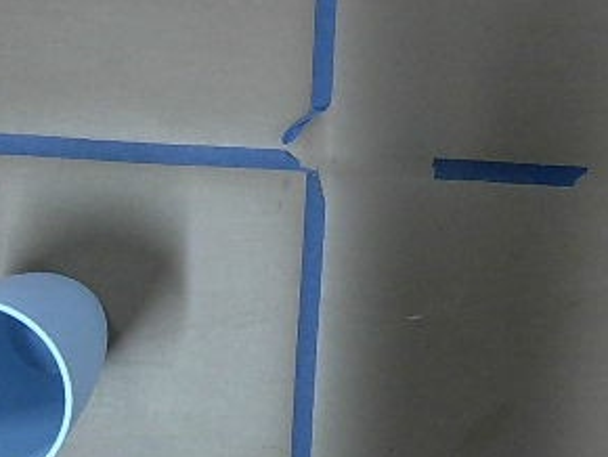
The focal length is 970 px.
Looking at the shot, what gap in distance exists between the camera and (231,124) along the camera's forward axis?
46.9cm

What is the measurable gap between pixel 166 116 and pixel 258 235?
73 millimetres

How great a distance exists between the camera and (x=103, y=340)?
0.459 metres

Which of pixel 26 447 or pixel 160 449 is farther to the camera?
pixel 160 449

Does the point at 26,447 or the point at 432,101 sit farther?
the point at 432,101

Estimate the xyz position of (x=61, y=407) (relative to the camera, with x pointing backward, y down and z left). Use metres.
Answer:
(-0.470, 0.084, 0.114)

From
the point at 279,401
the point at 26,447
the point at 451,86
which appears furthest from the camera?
the point at 279,401

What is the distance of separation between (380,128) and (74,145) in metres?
0.149

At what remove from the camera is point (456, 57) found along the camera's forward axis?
45.7 cm

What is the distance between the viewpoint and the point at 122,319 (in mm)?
490

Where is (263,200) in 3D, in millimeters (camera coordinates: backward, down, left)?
(-475, -14, 20)

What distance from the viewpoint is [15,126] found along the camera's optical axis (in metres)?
0.476

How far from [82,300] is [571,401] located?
0.794 feet

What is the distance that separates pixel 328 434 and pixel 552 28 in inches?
8.99

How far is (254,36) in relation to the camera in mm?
461

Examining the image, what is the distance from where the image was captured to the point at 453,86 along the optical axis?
45.9cm

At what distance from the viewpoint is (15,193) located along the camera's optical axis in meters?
0.482

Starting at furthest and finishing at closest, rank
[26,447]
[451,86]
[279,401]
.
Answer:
[279,401] → [451,86] → [26,447]

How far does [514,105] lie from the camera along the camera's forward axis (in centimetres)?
45.9

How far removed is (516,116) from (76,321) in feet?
0.733

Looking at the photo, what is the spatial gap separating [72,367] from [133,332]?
0.302ft

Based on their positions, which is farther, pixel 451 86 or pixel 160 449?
pixel 160 449

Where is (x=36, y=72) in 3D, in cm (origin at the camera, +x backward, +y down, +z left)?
(-47.0, -7.5, 12.8)
